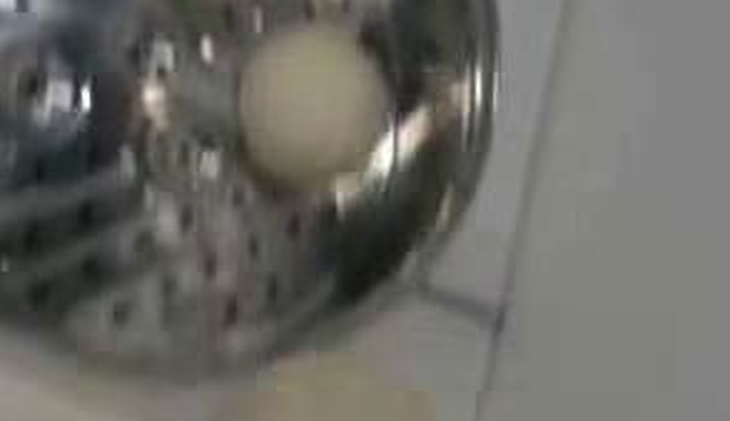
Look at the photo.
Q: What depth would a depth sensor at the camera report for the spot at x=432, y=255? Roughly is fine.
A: 36cm
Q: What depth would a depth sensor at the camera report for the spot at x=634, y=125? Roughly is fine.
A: 64cm
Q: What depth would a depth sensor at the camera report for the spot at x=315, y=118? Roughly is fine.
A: 36cm
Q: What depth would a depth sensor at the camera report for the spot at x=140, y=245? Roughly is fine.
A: 36cm
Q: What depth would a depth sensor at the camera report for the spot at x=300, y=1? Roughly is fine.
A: 42cm
